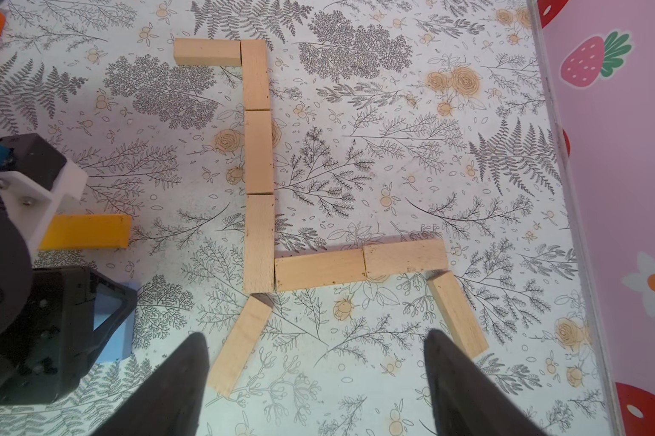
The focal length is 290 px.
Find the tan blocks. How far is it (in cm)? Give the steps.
Position in the image: (259, 150)
Edge pixels: (258, 111), (259, 193)
Span in the image = sqrt((259 - 258)^2 + (193 - 111)^2) = 82 px
Actual span ≈ 8.9 cm
Depth = focal length * actual span / span in the image = 290 * 8.9 / 82 = 31.5 cm
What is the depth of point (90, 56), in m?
0.330
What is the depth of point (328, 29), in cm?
38.6
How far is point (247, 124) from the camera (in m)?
0.317
